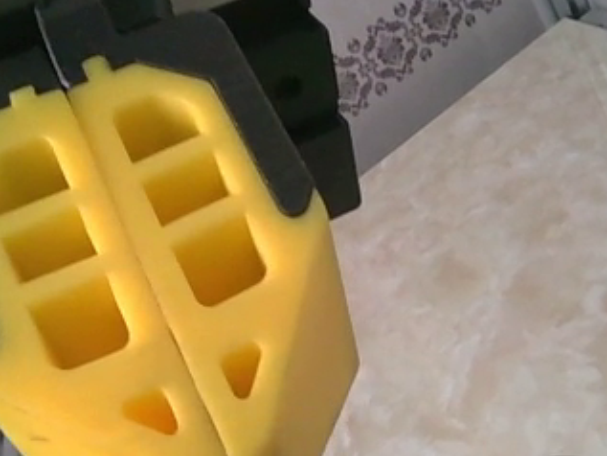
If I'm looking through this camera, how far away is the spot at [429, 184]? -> 70.0 cm
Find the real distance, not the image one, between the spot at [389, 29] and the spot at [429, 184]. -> 18.8 cm
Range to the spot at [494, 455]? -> 45.0 cm
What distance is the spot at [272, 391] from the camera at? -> 8.8 cm
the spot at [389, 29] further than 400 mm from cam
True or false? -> true
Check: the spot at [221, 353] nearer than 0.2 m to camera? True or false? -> true
